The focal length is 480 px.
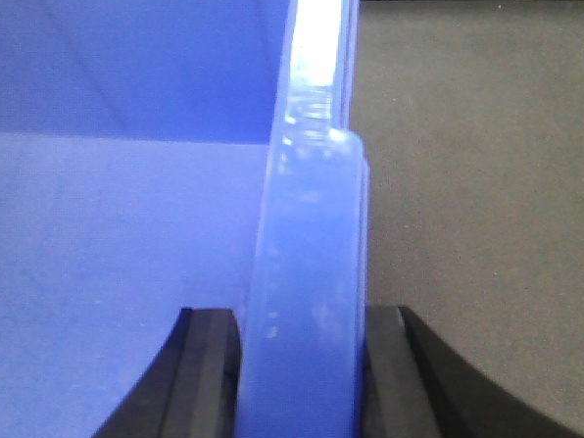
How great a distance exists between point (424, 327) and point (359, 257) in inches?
0.79

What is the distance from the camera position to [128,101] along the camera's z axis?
291 mm

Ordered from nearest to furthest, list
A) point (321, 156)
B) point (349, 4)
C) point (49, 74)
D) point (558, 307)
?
point (321, 156) < point (349, 4) < point (49, 74) < point (558, 307)

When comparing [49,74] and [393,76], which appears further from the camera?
[393,76]

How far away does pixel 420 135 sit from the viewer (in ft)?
2.165

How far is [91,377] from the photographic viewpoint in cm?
26.4

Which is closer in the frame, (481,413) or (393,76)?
(481,413)

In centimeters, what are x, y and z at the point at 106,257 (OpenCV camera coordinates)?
(-11.2, 2.3, 29.4)

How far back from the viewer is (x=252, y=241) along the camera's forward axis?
0.291 metres

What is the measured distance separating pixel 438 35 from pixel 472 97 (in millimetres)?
148

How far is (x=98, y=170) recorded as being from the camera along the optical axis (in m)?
0.317

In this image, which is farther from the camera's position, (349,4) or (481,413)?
(349,4)

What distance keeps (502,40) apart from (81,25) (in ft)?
2.302

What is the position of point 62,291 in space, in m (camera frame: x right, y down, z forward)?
(-0.135, 0.043, 0.287)

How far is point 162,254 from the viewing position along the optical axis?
0.959 feet

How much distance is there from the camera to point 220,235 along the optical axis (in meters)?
0.295

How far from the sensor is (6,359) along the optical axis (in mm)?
272

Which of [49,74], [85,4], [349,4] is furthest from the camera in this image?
[49,74]

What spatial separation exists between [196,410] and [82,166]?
0.275 metres

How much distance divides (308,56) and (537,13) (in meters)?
0.809

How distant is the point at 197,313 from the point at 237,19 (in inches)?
6.71

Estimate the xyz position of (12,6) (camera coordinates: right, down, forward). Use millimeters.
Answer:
(-137, -104, 236)

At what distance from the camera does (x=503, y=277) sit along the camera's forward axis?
0.529m
